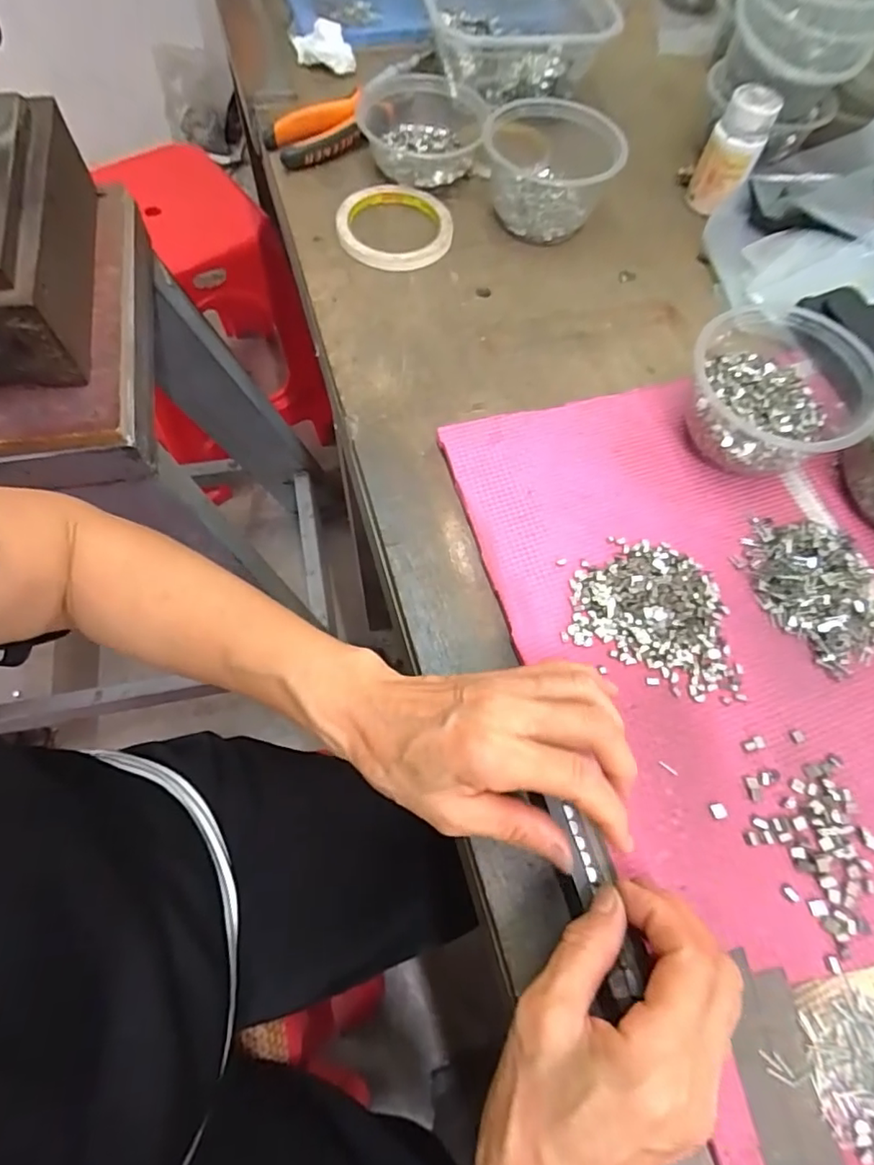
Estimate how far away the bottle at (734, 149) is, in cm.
49.1
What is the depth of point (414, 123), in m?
0.496
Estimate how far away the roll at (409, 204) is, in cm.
48.6
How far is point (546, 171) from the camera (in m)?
0.454
